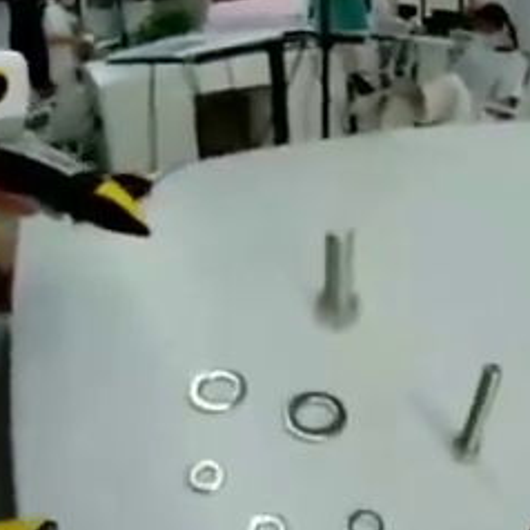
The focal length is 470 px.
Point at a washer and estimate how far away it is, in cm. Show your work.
Pixel: (315, 399)
Opposite edges: (286, 416), (346, 416)
Span in the image = 346 - 286 = 60 px
True span ~ 3.4 cm
Distance from the camera = focal length * true span / span in the image = 470 * 3.4 / 60 = 26.6 cm
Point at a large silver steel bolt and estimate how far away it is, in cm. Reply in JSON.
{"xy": [339, 299], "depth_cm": 32.2}
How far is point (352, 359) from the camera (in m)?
0.301
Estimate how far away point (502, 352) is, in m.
0.296
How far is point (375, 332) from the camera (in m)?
0.321
